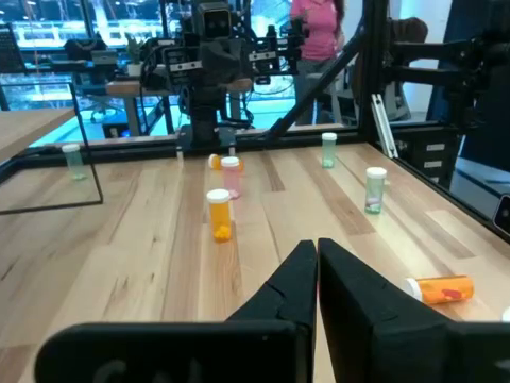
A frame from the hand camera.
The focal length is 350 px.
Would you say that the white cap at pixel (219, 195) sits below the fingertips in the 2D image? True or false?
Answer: False.
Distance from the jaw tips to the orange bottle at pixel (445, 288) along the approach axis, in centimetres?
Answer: About 17.3 centimetres.
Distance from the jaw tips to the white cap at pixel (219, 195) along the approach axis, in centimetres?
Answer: About 28.3 centimetres.
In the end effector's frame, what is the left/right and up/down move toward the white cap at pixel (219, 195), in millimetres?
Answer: It's 86 millimetres to the left and 83 millimetres down in the gripper's frame.
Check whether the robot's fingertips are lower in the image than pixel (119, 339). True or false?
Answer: False.
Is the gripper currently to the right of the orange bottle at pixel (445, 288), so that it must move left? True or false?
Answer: false
